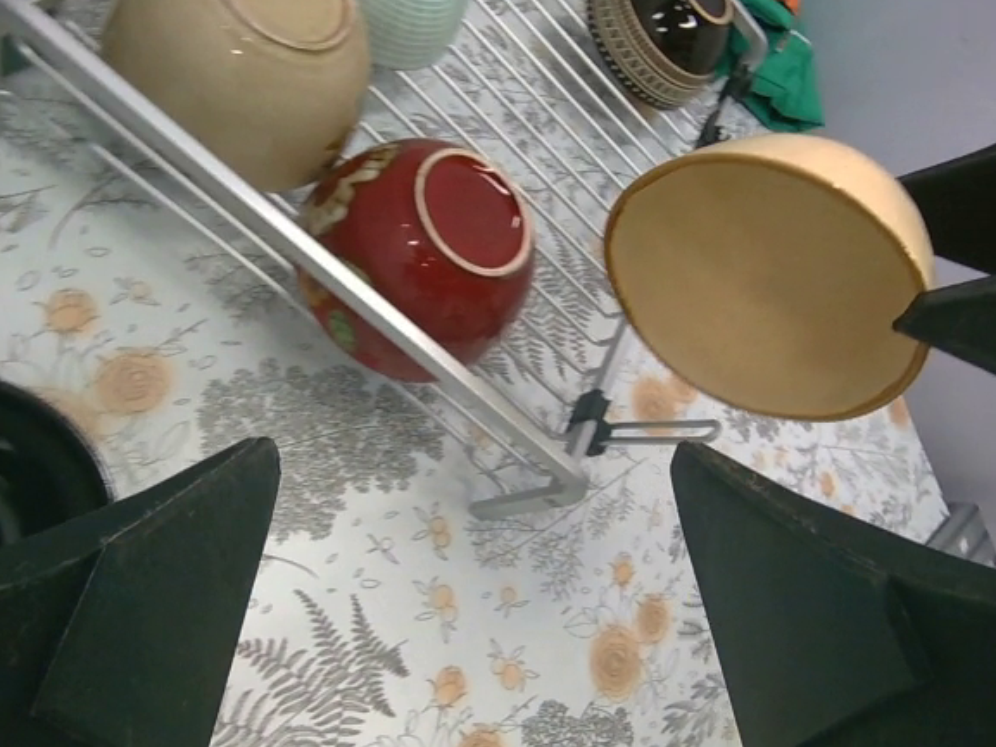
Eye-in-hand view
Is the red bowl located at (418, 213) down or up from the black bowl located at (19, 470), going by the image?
Up.
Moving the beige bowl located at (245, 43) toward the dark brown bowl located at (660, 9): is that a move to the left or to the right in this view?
Right.
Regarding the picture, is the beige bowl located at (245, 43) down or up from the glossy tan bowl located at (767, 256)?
Up.
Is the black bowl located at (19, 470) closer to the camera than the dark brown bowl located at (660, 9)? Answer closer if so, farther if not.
Closer.
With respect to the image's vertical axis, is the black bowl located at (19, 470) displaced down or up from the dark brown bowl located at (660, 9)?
Down.
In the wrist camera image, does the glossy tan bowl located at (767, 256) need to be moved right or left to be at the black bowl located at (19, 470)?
Left.
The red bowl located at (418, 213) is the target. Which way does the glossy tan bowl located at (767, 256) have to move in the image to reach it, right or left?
Left.
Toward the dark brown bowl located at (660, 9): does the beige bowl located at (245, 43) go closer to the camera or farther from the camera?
Farther.
